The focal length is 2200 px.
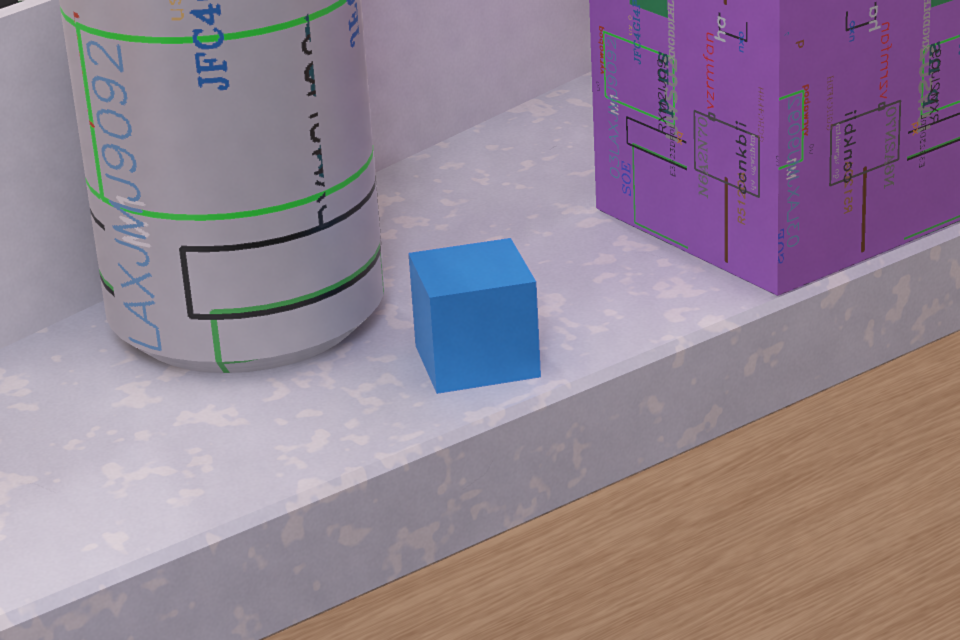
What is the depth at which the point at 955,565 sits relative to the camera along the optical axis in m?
1.94

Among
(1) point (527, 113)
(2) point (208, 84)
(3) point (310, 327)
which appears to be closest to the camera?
(2) point (208, 84)

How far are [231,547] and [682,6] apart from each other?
0.536ft

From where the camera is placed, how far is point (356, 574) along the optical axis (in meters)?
0.45

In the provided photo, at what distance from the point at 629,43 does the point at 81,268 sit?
139 mm

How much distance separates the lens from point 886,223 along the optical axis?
0.52 m

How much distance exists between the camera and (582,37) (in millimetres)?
631

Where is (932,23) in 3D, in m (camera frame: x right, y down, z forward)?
(0.103, -0.068, 0.502)

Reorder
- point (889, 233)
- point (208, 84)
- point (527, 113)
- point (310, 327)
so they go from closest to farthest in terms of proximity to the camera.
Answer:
point (208, 84) < point (310, 327) < point (889, 233) < point (527, 113)

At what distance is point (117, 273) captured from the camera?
18.88 inches

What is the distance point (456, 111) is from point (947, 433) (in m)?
1.62

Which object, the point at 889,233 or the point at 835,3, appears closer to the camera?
the point at 835,3

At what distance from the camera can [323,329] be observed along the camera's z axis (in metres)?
0.48

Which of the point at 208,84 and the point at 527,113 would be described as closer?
the point at 208,84

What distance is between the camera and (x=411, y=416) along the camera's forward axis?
1.519 ft

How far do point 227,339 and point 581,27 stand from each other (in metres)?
0.20

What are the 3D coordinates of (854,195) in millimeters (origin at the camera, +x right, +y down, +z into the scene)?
(86, -29, 506)

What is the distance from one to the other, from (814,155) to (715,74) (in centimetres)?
2.9

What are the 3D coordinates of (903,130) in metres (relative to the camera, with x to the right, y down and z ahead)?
(0.098, -0.044, 0.508)

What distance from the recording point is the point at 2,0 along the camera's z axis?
550mm

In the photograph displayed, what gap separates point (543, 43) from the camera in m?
0.62

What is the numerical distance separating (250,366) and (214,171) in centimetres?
4.8

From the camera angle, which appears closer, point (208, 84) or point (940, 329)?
point (208, 84)
